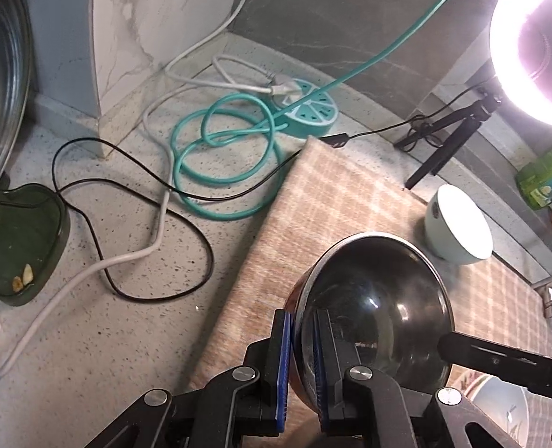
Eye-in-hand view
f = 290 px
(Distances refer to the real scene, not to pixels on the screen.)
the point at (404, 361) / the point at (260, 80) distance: 455 millimeters
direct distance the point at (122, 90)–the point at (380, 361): 367 millimeters
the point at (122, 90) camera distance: 276 millimeters
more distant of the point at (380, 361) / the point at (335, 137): the point at (335, 137)
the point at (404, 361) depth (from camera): 155 millimeters
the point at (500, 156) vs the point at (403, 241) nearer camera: the point at (403, 241)
